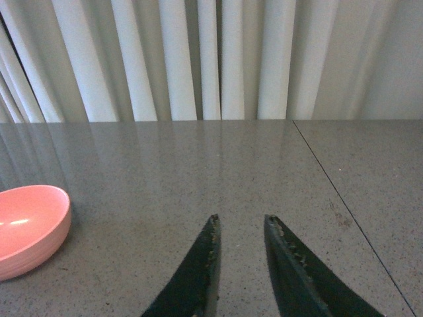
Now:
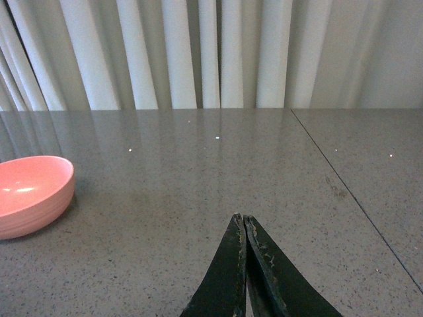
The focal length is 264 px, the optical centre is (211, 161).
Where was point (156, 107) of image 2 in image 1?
[155, 119]
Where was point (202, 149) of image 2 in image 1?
[202, 169]
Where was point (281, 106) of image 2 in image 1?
[283, 118]
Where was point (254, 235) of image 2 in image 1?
on the gripper
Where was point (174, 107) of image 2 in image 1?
[173, 119]
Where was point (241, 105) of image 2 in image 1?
[242, 117]
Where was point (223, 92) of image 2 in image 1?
[224, 104]
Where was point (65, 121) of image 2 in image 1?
[63, 135]
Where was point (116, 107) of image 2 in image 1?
[115, 119]
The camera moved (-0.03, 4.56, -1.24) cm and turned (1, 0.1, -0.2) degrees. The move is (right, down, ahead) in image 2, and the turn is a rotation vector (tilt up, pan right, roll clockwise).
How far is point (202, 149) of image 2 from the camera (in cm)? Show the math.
Same point in image 1: (202, 169)
Lens distortion: small
Without the rotation = (202, 169) rotated by (-1, -0.1, 0.2) degrees = (201, 174)
Disparity in y = 174 - 149 = 25 px
Pixels from centre = 174 - 161 = 13 px
Depth = (focal length * move down - pixels from centre * move ahead) / disparity = (264 * 4.56 - 13 * (-1.24)) / 25 = (1203.84 - (-16.12)) / 25 = 1219.96 / 25 = 48.8 cm
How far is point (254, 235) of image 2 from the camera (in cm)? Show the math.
Same point in image 1: it moves with the camera, so can't triangulate
Estimated depth ~ 8.4 cm
